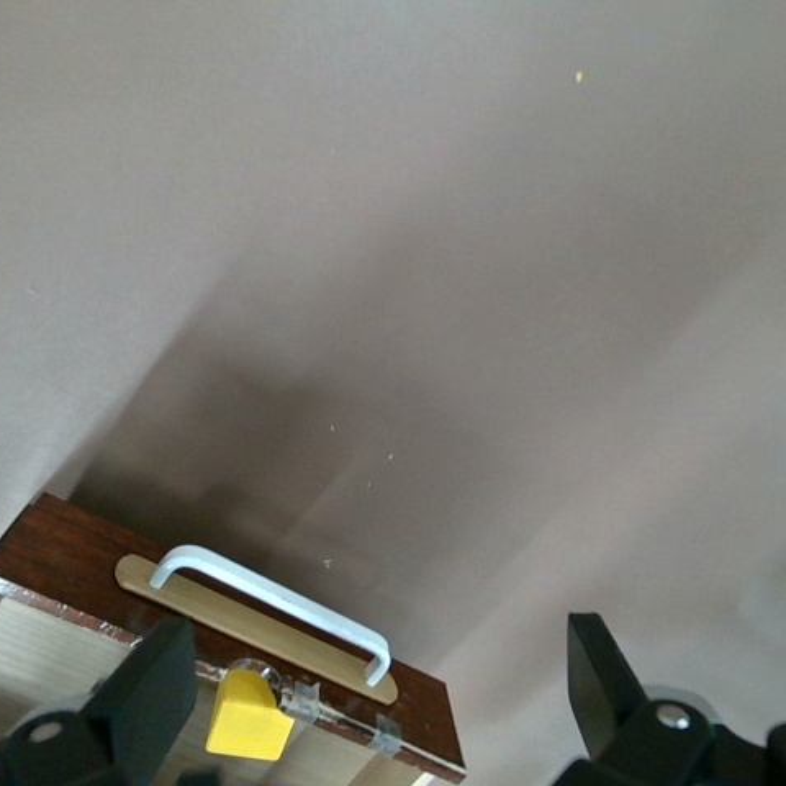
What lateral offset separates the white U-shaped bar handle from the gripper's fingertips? The left/right displacement of the white U-shaped bar handle relative to the tool tip is 12.4 centimetres to the left.
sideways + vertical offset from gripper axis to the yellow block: For a straight-on approach to the yellow block, shift the end effector 9.9 centimetres to the left and 18.1 centimetres down.
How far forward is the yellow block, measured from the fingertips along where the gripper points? The fingertips would draw even with the yellow block after a forward move of 22.3 centimetres.
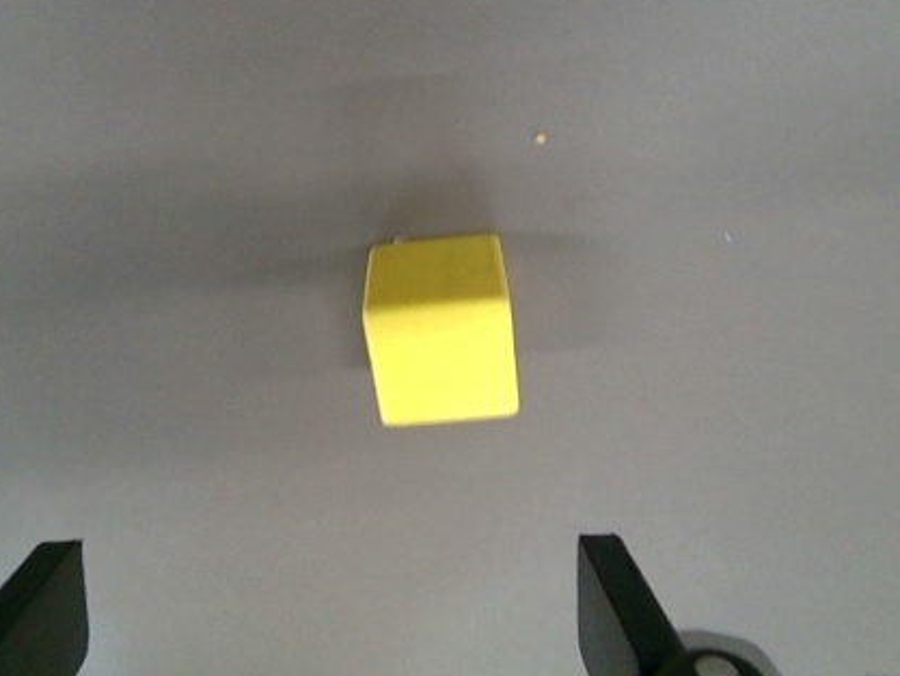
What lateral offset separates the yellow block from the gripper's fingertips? The left/right displacement of the yellow block relative to the tool tip is 2.8 centimetres to the right.
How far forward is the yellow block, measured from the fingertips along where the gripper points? The fingertips would draw even with the yellow block after a forward move of 11.6 centimetres.
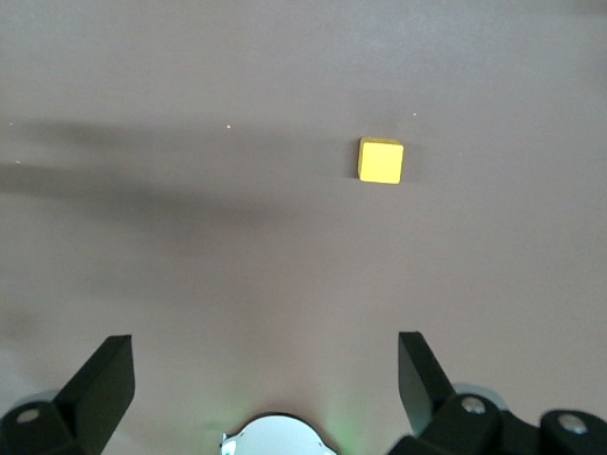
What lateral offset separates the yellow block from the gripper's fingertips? The left/right displacement of the yellow block relative to the tool tip is 11.8 centimetres to the right.
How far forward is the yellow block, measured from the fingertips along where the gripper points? The fingertips would draw even with the yellow block after a forward move of 39.7 centimetres.
